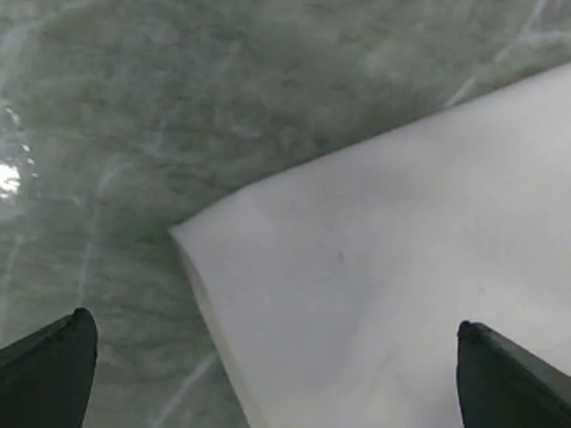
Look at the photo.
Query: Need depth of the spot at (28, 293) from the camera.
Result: 22 cm
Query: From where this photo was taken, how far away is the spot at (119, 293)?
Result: 23 cm
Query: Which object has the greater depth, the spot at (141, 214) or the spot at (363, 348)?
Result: the spot at (363, 348)
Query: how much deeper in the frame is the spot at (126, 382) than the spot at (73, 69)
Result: 4 cm
